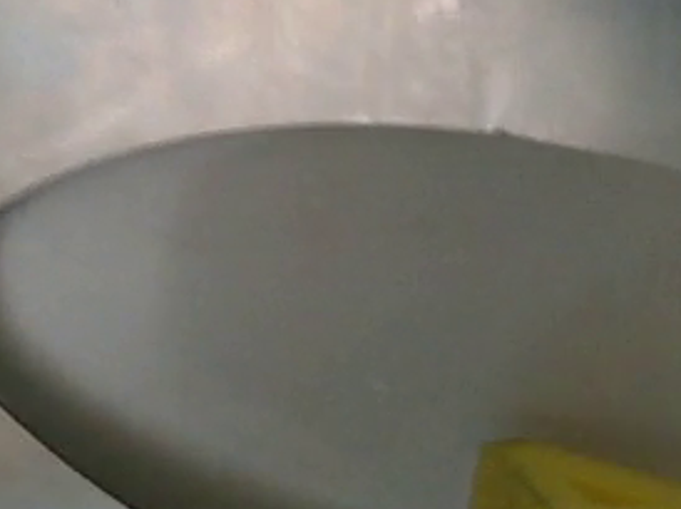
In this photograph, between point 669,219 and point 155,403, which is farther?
point 155,403

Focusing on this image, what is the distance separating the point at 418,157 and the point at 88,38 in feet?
0.12

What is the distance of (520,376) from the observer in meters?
0.10

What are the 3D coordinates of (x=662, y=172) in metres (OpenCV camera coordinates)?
(0.028, -0.008, 0.092)

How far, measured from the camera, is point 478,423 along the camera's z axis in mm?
105

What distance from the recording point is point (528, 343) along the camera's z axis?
0.10 meters

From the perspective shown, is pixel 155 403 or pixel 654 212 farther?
pixel 155 403

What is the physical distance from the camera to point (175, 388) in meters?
0.11

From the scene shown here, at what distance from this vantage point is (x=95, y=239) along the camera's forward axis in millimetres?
111

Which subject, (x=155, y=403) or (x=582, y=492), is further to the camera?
(x=155, y=403)

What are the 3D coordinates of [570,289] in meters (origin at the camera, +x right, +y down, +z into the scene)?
(0.021, 0.003, 0.098)

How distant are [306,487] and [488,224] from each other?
0.121 ft

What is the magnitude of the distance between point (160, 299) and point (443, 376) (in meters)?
0.03

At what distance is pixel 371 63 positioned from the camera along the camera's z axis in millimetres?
95

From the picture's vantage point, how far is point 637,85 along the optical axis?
0.294 ft

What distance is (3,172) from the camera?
0.364ft

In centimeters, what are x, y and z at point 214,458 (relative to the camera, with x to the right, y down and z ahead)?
(-1.5, 2.3, 11.5)

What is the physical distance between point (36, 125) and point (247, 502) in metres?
0.05

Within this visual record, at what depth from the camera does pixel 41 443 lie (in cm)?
12.1

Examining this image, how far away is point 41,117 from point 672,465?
0.07 meters

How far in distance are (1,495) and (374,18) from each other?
3.07 inches
